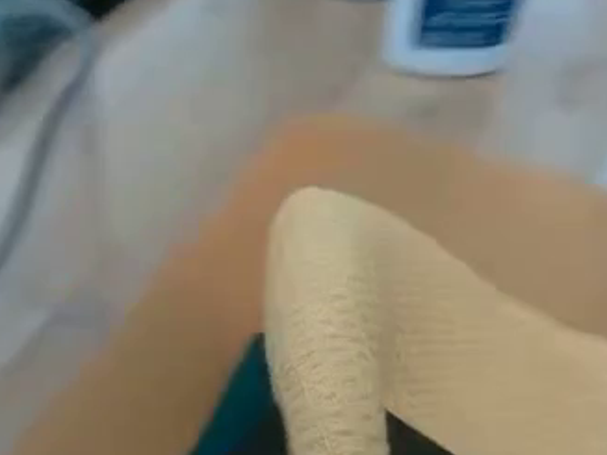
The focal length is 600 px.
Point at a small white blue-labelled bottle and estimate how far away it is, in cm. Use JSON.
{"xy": [453, 12], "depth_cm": 29.0}
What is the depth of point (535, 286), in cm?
22.5
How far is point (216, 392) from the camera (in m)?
0.195
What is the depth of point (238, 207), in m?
0.253
